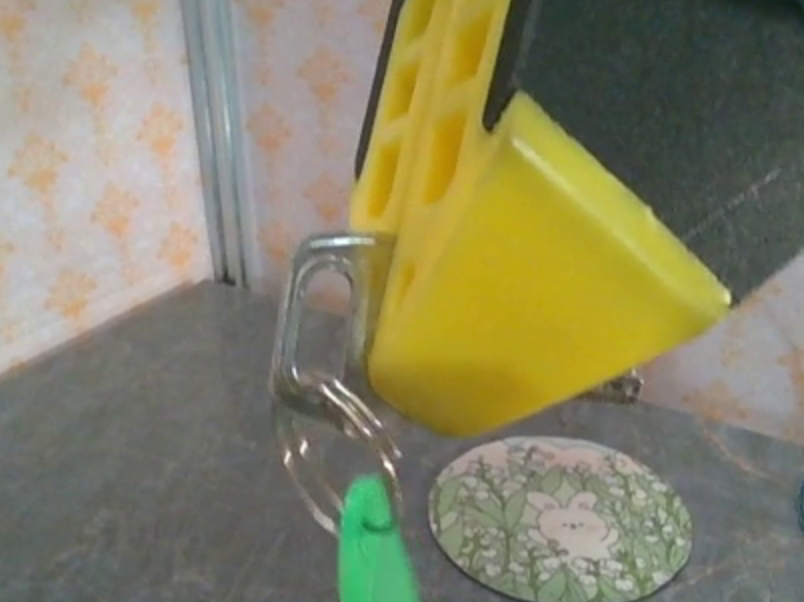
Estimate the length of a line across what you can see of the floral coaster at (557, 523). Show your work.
Actual size: about 18.0 cm
Edges: (431, 523), (691, 523)
Size in the image = 691 - 431 = 260 px
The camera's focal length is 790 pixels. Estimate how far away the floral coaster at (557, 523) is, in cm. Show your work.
Distance from the camera = focal length * actual size / size in the image = 790 * 18.0 / 260 = 54.7 cm
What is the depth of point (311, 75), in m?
0.771
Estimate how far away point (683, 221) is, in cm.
8.4
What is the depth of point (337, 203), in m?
0.829
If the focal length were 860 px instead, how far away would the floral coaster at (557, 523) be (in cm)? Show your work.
Distance from the camera = focal length * actual size / size in the image = 860 * 18.0 / 260 = 59.5 cm
